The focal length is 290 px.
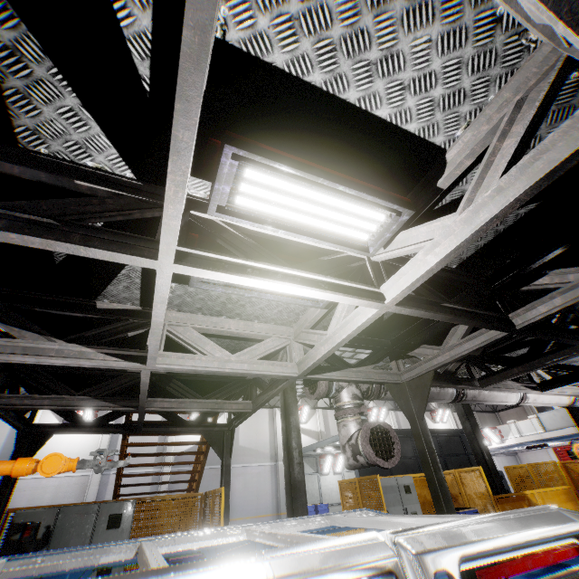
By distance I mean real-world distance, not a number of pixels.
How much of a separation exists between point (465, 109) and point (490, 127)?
0.76ft

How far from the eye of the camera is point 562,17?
111 centimetres

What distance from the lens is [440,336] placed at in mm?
5484

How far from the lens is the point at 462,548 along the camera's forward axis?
1008mm

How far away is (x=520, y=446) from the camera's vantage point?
24734 mm

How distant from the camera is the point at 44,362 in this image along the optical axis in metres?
3.16

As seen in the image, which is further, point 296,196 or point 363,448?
point 363,448

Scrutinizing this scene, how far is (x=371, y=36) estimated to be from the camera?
1.75 metres

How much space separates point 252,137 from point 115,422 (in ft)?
74.8

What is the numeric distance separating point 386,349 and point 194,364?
3350 millimetres

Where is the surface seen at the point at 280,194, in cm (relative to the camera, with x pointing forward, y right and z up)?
(226, -7, 74)

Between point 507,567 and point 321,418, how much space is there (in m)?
20.6

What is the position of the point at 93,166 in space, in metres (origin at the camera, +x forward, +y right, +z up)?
(2.26, -1.53, 0.96)

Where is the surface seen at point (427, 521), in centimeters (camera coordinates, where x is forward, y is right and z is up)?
(142, 68, -114)

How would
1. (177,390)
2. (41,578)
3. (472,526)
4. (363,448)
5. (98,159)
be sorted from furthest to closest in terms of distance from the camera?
1. (177,390)
2. (363,448)
3. (98,159)
4. (41,578)
5. (472,526)

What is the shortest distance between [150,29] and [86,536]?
8278 mm

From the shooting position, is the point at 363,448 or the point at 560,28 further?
the point at 363,448

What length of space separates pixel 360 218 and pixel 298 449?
7.46 m

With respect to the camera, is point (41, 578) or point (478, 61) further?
point (478, 61)

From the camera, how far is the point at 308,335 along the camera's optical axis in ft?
13.7

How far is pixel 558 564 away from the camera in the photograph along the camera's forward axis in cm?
738

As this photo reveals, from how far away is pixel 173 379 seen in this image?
544 cm

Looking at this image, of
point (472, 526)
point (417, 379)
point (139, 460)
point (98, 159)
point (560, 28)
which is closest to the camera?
point (472, 526)
